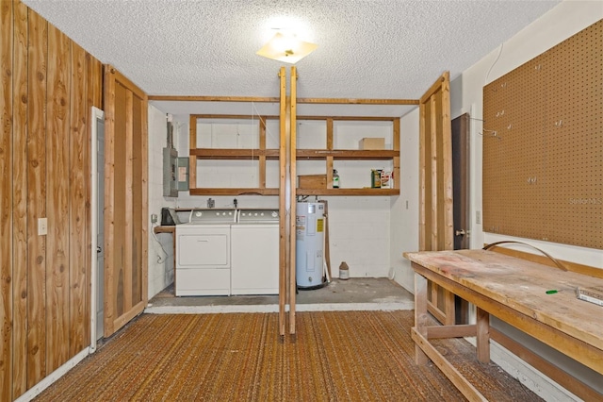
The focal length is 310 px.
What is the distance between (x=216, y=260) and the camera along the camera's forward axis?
369 centimetres

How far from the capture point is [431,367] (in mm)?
2314

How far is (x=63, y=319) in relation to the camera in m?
2.17

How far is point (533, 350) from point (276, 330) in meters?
2.02

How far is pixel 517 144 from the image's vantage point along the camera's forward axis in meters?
2.13

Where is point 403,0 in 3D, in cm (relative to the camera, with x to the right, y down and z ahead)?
(60, -117, 180)

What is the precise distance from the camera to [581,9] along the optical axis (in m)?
1.70

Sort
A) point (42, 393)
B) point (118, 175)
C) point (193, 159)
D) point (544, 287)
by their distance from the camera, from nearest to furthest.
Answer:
point (544, 287) < point (42, 393) < point (118, 175) < point (193, 159)

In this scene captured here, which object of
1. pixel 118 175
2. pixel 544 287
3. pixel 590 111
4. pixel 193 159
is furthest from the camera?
pixel 193 159

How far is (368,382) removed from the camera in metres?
2.13

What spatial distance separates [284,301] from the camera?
9.29ft

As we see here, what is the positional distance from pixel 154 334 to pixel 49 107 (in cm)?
208

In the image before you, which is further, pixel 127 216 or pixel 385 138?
pixel 385 138

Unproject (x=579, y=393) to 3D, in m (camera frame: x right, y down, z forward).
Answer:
(1.51, 1.04, 1.67)

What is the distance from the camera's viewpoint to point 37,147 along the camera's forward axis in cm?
195

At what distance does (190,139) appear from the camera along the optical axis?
4082mm

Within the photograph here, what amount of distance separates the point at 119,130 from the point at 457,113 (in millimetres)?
3154

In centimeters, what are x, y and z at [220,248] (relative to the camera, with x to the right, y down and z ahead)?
(-97, 57, 369)

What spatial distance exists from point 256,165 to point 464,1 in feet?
10.4

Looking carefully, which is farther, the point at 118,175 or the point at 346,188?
the point at 346,188

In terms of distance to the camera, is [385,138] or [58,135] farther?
[385,138]

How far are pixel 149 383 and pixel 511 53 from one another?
3.47m

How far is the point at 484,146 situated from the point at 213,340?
9.37ft
